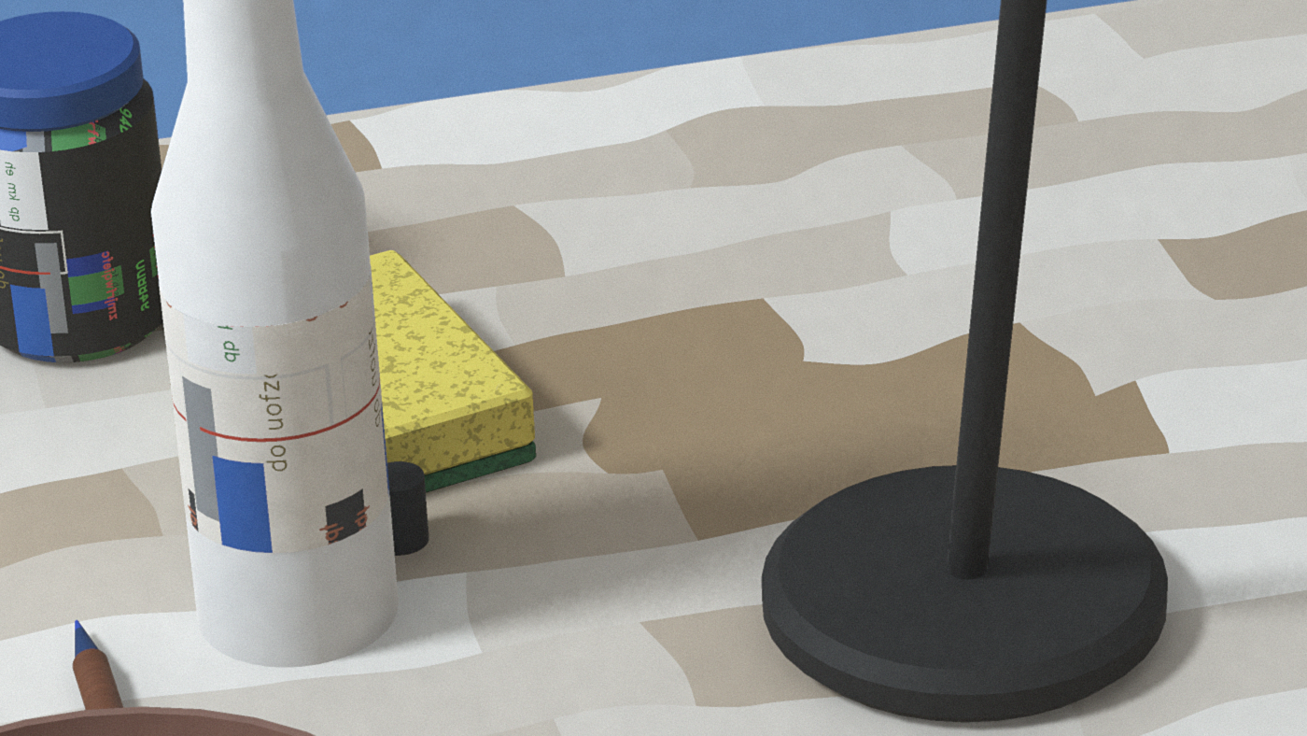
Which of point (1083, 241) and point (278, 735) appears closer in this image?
point (278, 735)

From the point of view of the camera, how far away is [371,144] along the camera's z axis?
146.4cm

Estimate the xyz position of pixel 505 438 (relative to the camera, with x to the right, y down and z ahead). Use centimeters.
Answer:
(-4.6, 2.2, 126.1)

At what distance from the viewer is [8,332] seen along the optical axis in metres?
1.329

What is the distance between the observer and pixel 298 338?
1.124 m

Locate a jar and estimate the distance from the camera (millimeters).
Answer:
(76, 189), 1298 millimeters

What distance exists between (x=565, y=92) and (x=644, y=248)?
12.6 cm

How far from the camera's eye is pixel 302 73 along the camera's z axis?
1.113 metres

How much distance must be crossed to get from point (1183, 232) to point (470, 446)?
28.1 cm

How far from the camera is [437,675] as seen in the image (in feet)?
3.843

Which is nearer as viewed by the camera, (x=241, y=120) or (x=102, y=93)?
(x=241, y=120)

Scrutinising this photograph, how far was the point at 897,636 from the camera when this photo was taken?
1.148m

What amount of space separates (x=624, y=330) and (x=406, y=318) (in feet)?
0.267

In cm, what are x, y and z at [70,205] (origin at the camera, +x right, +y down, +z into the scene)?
(-18.8, -5.3, 130.0)

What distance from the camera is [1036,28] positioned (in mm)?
1042

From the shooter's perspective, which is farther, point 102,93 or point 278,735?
point 102,93

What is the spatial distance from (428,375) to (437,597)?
0.091 meters

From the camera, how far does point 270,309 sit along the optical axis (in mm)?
1117
